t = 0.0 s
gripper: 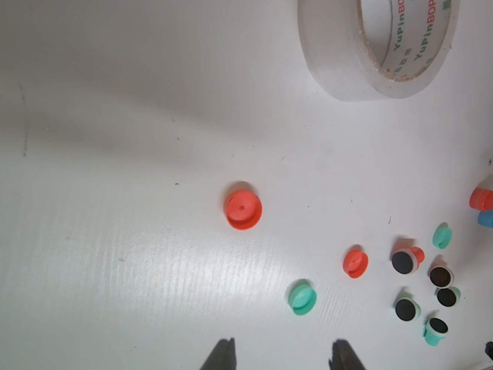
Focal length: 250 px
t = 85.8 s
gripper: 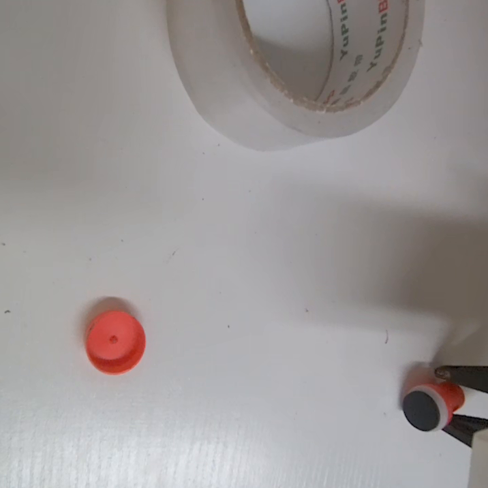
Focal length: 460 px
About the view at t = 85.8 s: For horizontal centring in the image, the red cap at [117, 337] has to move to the right.
